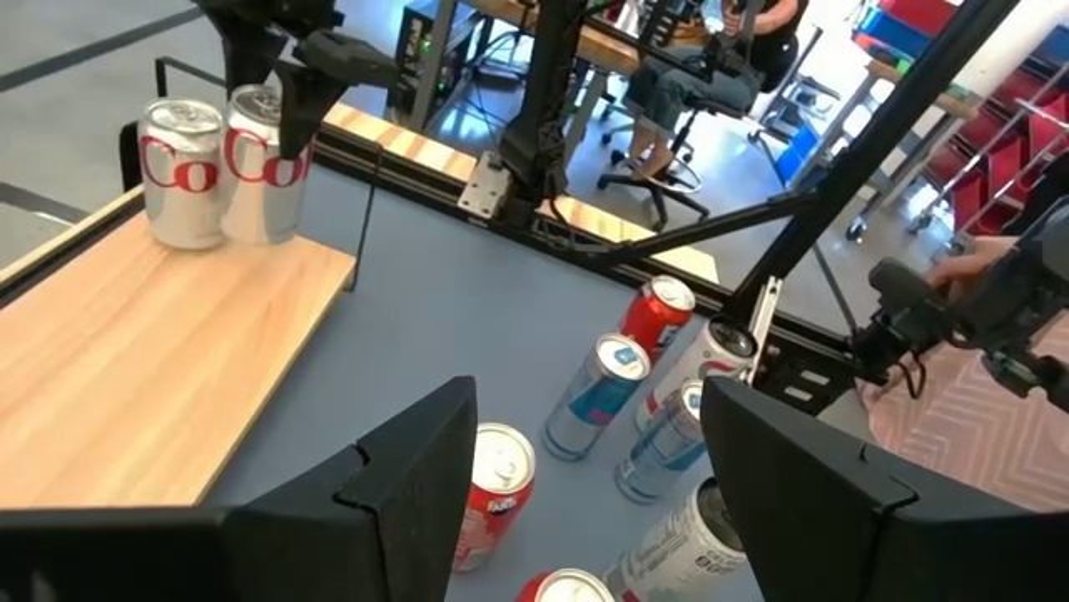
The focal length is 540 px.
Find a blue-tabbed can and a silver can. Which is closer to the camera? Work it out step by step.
Blue-tabbed can: pixel (665, 452), depth: about 49.9 cm
Silver can: pixel (179, 126), depth: about 44.2 cm
Depths: 44.2 < 49.9
Answer: silver can
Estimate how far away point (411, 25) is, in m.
2.626
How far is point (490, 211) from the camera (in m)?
0.796
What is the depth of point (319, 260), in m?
0.561
